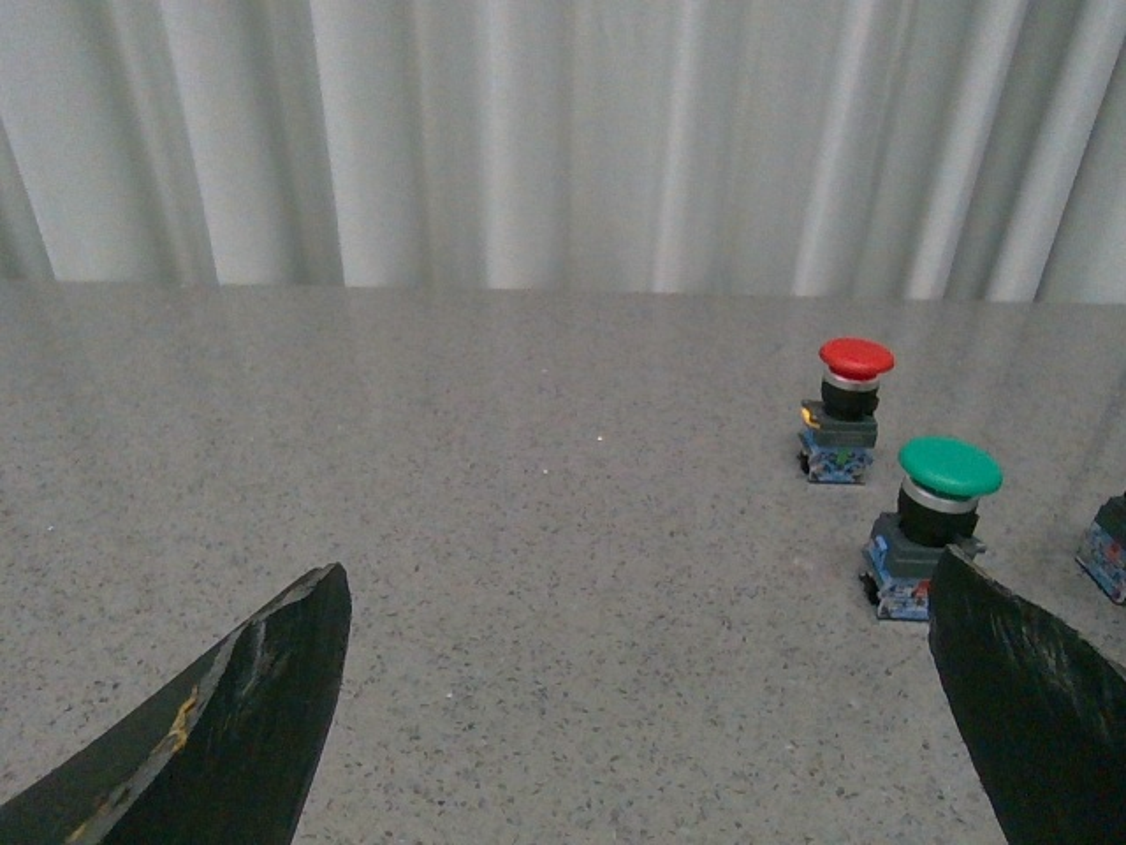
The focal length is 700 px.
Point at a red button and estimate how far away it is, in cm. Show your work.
Position in the image: (857, 363)
Edge pixels: (821, 355), (894, 364)
Span in the image = sqrt((894 - 821)**2 + (364 - 355)**2) = 74 px
Physical span ~ 3.6 cm
Distance from the camera = focal length * physical span / span in the image = 700 * 3.6 / 74 = 34.1 cm
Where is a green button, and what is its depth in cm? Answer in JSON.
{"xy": [950, 467], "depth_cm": 28.1}
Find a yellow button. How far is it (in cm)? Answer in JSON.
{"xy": [1109, 546], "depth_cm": 32.6}
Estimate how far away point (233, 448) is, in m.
0.421
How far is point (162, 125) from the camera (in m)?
0.636
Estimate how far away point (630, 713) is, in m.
0.261
